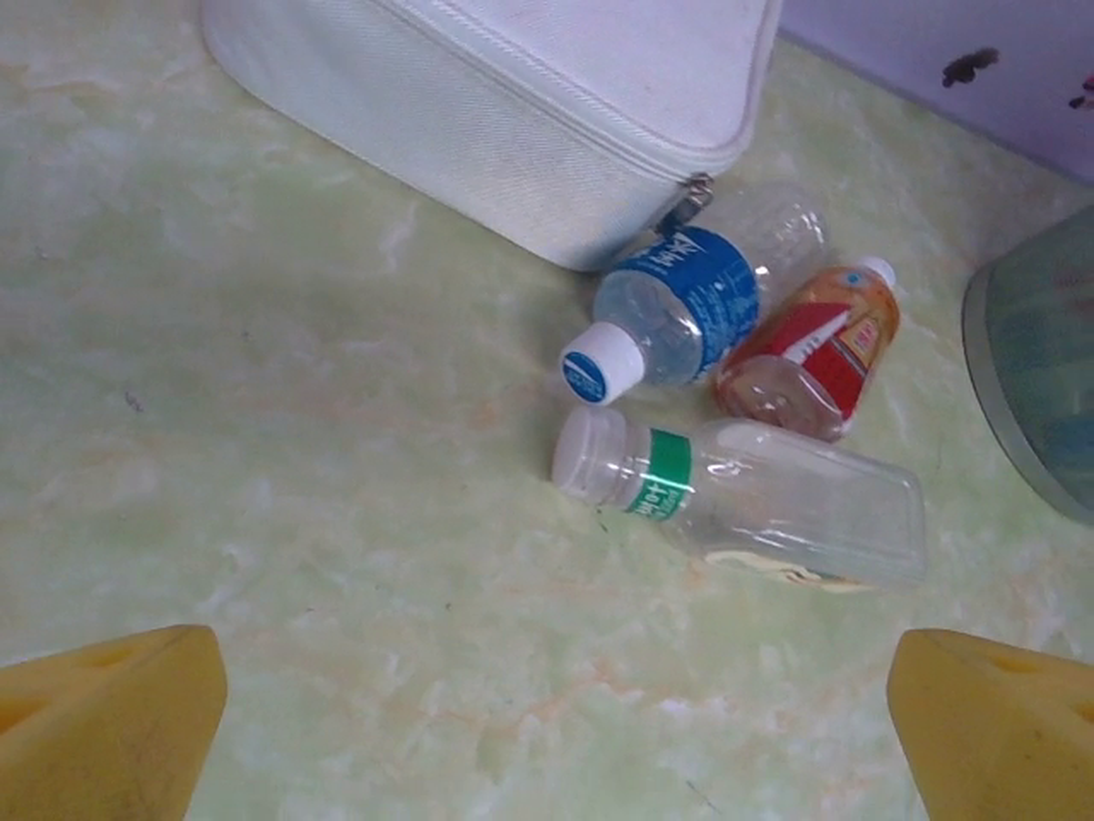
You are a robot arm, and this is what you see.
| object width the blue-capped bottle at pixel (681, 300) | 5.5 cm |
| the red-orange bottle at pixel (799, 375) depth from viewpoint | 30.4 cm |
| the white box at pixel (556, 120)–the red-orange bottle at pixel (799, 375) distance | 15.4 cm |
